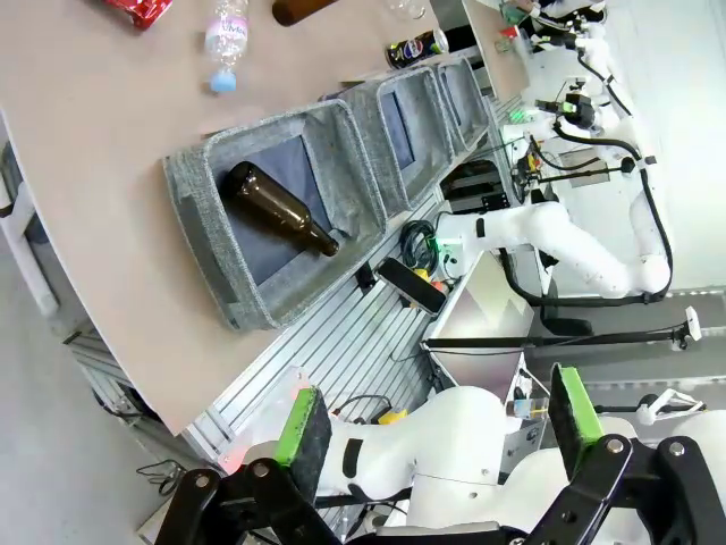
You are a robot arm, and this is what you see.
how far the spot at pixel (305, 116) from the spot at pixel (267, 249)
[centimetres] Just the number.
19.5
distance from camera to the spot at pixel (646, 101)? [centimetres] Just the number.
172.6
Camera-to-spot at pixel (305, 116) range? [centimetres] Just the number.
53.0
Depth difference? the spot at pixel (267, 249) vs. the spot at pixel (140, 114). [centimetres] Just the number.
13.5
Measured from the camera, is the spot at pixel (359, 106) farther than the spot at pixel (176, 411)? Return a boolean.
true
